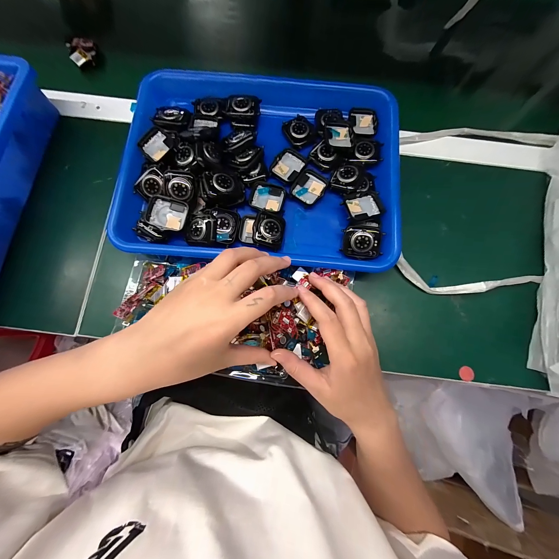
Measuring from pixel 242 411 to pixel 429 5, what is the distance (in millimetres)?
1022

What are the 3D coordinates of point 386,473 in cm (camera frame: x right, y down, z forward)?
(10.6, 19.2, 23.5)

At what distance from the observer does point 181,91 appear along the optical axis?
0.320 meters

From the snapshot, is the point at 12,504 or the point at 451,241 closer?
the point at 12,504

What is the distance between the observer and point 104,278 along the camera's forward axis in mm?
300

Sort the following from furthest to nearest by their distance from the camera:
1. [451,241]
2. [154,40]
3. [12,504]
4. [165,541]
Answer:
[154,40] > [451,241] > [12,504] > [165,541]

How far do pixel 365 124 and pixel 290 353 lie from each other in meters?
0.312

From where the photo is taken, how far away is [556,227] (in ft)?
0.974

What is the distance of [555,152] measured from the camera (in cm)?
32.1

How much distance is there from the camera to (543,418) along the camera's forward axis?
581 millimetres

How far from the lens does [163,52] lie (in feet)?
4.320

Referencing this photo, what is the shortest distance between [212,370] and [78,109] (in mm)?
418

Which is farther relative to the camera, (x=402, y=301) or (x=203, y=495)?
(x=402, y=301)

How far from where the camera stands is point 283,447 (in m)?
0.247

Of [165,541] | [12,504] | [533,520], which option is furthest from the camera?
[533,520]

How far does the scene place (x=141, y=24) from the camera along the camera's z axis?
3.922ft

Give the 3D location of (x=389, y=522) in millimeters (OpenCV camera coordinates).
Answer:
(116, 257, 251)

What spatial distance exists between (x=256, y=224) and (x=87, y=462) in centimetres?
79.0

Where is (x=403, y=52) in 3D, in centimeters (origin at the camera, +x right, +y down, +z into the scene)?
(35.6, -65.5, 68.2)

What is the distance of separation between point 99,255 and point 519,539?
91.3cm

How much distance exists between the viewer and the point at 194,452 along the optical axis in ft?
0.851

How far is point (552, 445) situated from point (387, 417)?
0.661 metres

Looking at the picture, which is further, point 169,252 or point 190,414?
point 190,414
